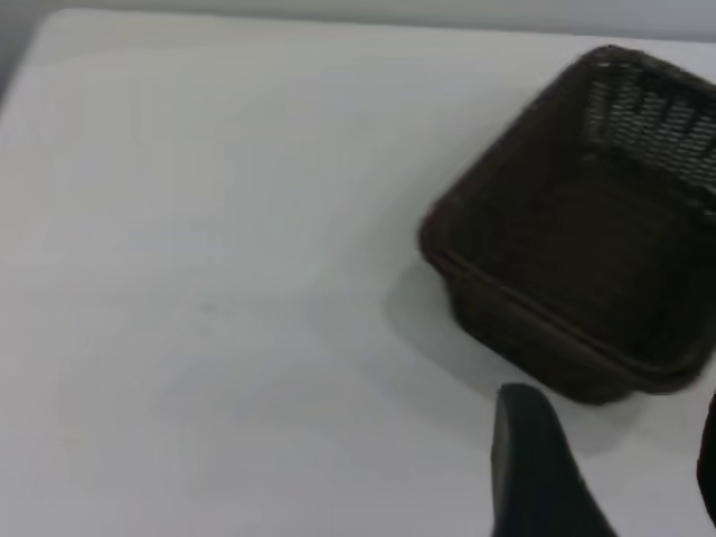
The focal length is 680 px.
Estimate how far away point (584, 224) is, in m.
0.56
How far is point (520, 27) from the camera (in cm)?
71.8
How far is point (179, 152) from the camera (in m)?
0.59
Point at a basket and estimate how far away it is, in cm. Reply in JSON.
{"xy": [526, 314], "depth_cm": 41.8}
